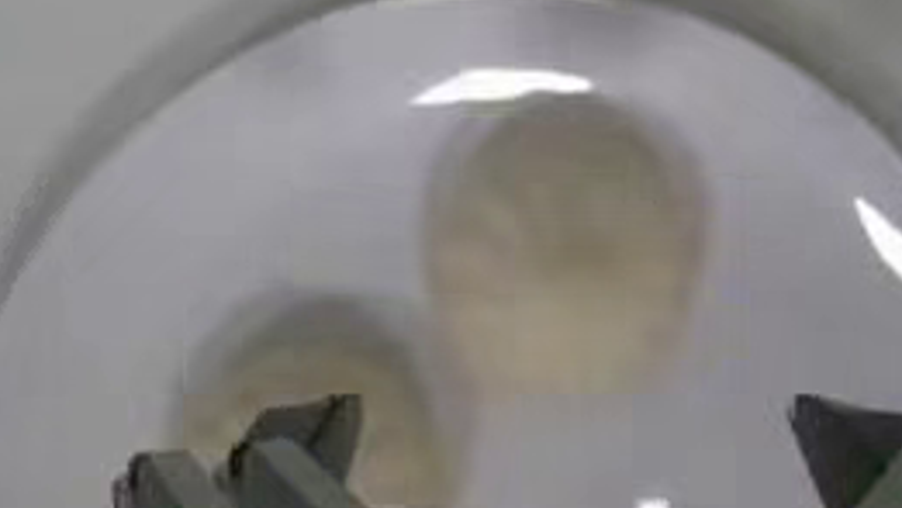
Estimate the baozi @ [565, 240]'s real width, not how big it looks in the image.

8.4 centimetres

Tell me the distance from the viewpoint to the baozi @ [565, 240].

34.1 centimetres

